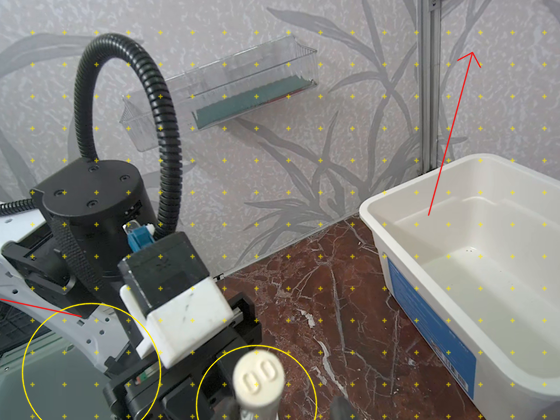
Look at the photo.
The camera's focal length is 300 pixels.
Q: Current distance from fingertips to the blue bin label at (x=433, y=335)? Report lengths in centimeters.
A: 38.8 centimeters.
